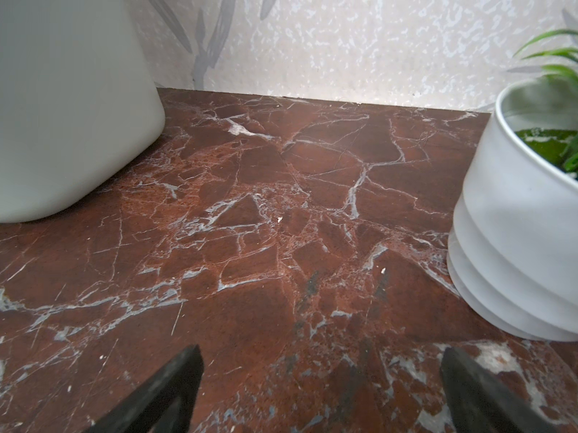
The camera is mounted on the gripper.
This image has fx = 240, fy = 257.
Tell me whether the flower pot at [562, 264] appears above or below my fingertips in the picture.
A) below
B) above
B
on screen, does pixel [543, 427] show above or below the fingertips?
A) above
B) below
B
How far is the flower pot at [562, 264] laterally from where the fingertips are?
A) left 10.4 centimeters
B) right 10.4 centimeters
B
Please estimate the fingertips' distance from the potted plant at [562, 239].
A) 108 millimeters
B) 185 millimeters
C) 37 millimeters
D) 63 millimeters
A
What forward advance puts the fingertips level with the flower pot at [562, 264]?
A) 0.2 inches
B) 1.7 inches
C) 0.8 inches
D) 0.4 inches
C
